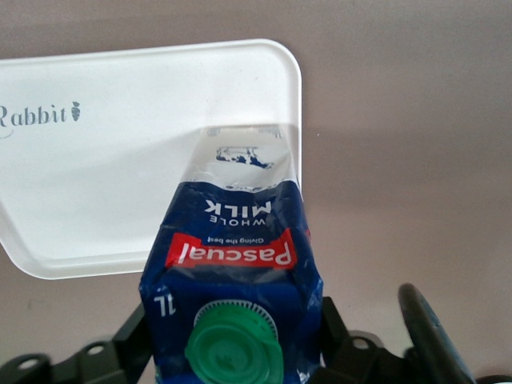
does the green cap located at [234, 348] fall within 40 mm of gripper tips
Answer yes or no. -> no
